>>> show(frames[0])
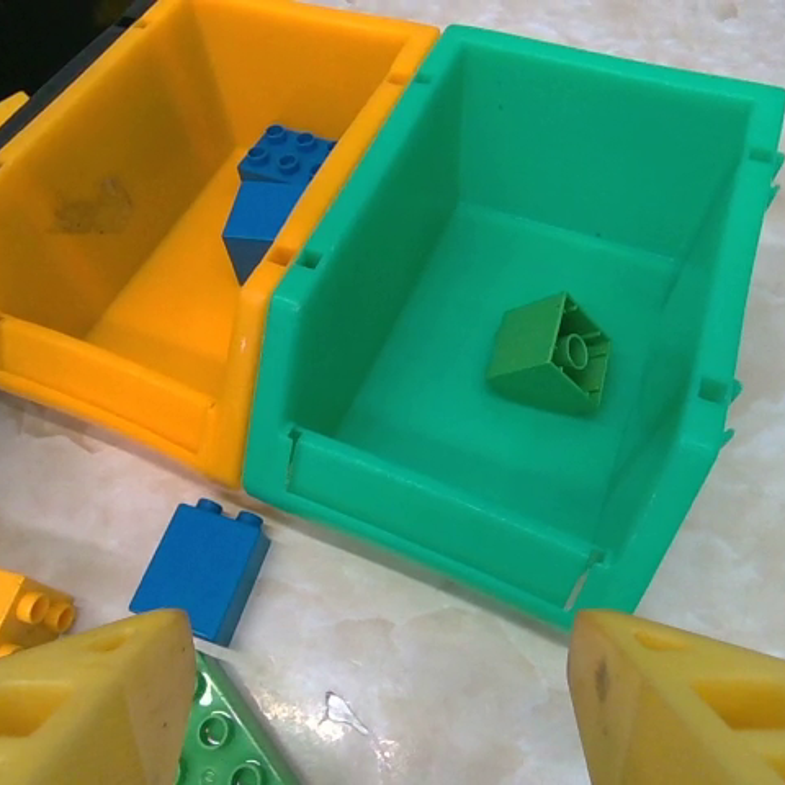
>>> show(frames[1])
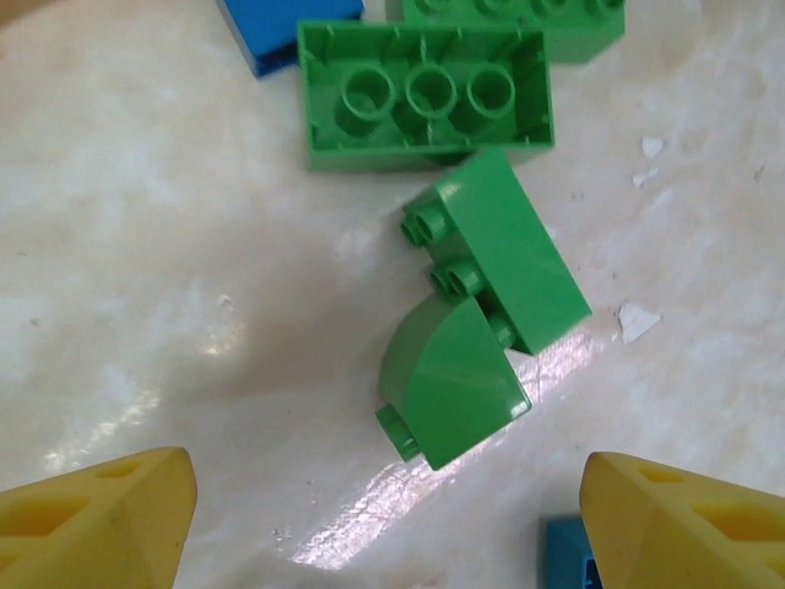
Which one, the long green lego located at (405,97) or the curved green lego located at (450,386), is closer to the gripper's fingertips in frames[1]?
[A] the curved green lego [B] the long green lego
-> [A] the curved green lego
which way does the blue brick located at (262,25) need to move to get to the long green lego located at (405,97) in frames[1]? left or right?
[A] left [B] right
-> [B] right
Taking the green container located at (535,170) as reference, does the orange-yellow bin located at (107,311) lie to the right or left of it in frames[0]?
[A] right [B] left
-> [B] left
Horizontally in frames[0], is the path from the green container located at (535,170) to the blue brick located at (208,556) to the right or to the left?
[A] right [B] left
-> [B] left
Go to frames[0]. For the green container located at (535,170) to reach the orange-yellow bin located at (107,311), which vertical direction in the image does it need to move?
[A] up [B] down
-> [B] down
